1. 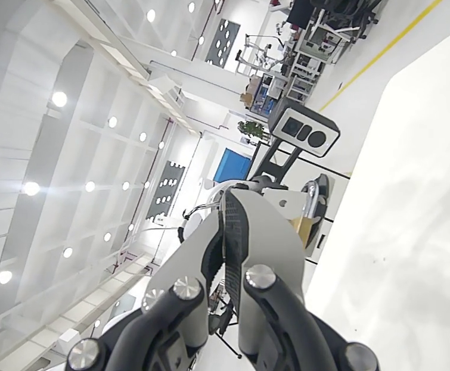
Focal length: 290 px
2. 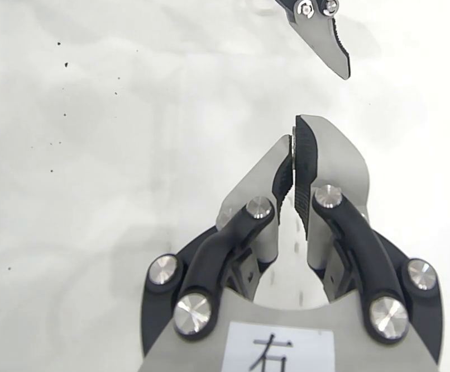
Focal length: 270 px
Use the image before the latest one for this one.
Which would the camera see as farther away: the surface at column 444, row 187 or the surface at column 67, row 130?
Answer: The surface at column 67, row 130.
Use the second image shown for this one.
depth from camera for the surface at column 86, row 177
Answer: 0.7 ft.
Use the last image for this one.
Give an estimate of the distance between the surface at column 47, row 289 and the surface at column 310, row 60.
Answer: 0.8 ft.
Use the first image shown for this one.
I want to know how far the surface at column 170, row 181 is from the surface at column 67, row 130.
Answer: 9.7 ft.
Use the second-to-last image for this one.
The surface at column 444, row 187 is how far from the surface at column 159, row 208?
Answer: 21.8 ft.
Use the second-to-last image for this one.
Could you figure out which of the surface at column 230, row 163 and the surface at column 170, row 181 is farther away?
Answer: The surface at column 170, row 181.
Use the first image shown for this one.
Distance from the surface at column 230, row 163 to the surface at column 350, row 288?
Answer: 7.3 ft.
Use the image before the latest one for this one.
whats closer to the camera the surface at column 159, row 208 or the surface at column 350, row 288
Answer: The surface at column 350, row 288.
